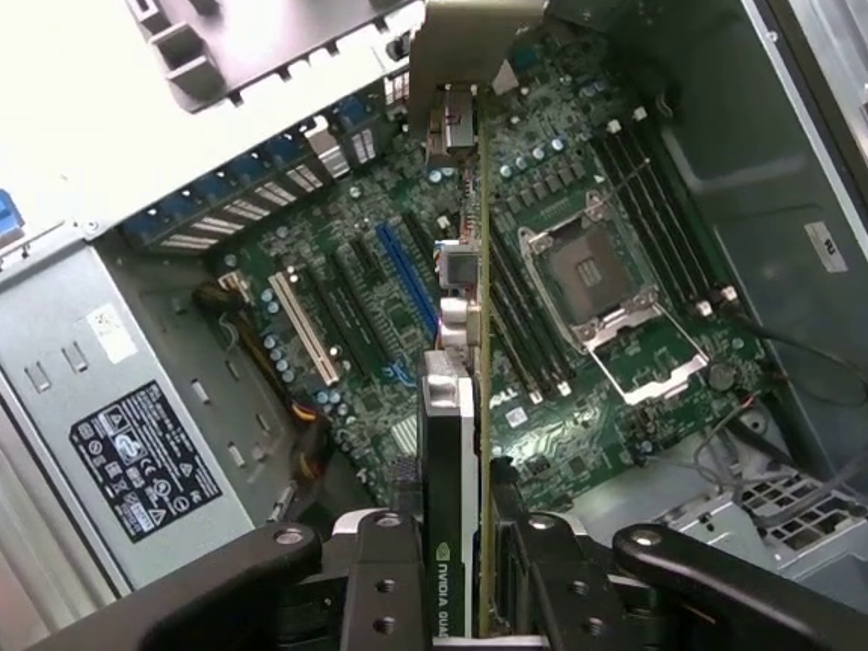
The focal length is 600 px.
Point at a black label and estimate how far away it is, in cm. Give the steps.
Location: (144, 462)
Edges: (110, 405), (176, 518)
Span in the image = sqrt((176 - 110)^2 + (518 - 405)^2) = 131 px
Real span ≈ 6.3 cm
Depth = focal length * real span / span in the image = 600 * 6.3 / 131 = 28.9 cm
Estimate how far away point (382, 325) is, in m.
0.428
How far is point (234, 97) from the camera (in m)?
0.437
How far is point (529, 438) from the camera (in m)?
0.435
